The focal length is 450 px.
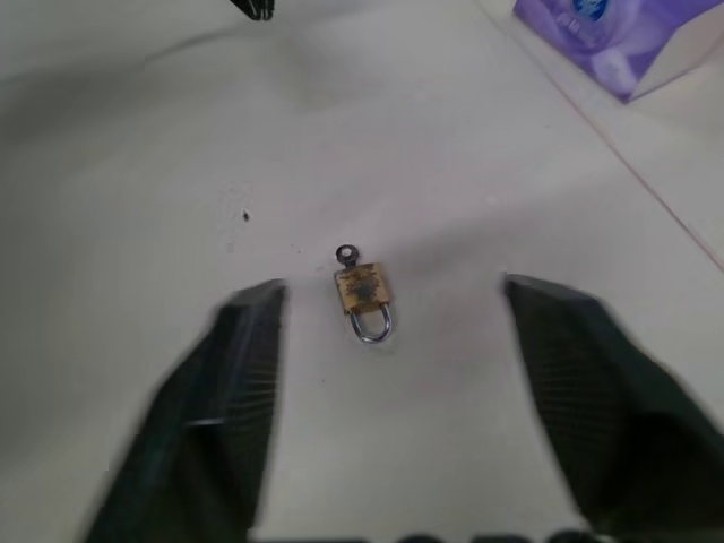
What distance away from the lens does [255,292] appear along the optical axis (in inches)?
3.42

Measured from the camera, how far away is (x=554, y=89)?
0.305m

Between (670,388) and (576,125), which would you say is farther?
(576,125)

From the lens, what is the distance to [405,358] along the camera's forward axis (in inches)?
8.04

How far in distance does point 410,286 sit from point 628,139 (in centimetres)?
18.3

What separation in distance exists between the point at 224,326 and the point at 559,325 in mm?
57

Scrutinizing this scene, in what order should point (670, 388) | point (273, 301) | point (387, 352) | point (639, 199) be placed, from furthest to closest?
point (639, 199) > point (387, 352) > point (273, 301) > point (670, 388)

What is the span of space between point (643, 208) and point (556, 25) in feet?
0.487

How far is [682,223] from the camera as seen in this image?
0.255 meters

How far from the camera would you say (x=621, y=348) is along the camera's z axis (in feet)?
0.220

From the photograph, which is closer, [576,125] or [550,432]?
[550,432]

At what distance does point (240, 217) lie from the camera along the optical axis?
246 millimetres

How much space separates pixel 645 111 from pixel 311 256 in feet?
0.806

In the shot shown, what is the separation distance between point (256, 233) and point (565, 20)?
0.258 m

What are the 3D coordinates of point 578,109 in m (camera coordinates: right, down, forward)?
(0.149, -0.109, 0.297)

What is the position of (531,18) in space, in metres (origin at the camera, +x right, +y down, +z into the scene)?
(0.128, -0.186, 0.326)

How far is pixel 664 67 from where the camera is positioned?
29.4cm

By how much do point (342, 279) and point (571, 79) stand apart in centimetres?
22.5

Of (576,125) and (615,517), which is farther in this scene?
(576,125)

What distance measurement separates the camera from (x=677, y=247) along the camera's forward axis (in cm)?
24.9

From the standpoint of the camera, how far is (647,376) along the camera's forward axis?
64 millimetres

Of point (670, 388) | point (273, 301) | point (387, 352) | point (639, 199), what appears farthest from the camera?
point (639, 199)

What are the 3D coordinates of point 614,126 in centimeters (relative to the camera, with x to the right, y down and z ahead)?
(16.9, -9.5, 29.0)
